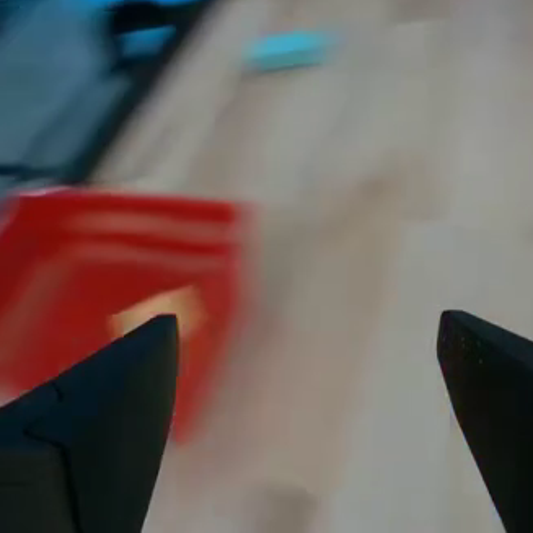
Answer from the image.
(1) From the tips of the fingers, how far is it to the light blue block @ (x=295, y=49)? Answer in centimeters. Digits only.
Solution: 35.6
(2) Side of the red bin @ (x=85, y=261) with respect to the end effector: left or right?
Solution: left
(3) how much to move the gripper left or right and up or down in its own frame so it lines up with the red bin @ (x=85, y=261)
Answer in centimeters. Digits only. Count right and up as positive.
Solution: (-11.7, -6.4)
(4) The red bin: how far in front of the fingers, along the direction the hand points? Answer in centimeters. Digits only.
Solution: 20.4
